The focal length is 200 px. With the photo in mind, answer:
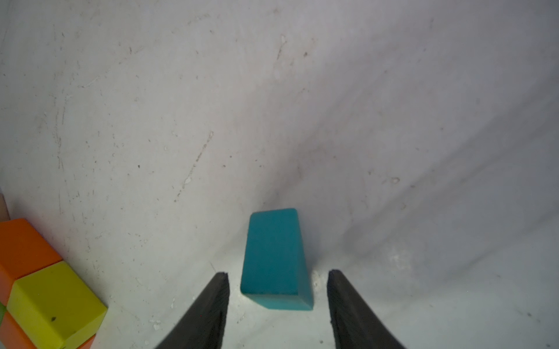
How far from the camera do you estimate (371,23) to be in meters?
0.097

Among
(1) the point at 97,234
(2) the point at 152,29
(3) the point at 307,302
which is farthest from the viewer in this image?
(1) the point at 97,234

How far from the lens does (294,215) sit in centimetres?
11.3

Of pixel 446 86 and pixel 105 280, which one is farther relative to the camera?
pixel 105 280

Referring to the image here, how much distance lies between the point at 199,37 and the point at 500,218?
0.182 m

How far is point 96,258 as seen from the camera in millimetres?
164

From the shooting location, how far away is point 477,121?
89 millimetres

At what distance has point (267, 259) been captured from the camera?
0.102 meters

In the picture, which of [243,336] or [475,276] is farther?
[243,336]

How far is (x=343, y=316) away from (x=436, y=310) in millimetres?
62

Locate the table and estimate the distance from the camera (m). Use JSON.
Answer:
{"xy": [272, 106], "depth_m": 0.114}

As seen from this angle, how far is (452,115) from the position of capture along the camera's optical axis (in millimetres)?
91

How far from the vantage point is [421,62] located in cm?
9.3

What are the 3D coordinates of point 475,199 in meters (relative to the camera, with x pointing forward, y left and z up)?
(0.092, -0.094, -0.013)

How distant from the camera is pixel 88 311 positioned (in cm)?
15.6

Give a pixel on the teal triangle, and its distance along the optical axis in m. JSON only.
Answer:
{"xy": [273, 256], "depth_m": 0.102}

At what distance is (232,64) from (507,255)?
167 millimetres

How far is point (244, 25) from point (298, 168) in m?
0.084

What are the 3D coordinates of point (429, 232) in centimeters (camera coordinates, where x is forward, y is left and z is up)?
(9.8, -7.7, -2.9)
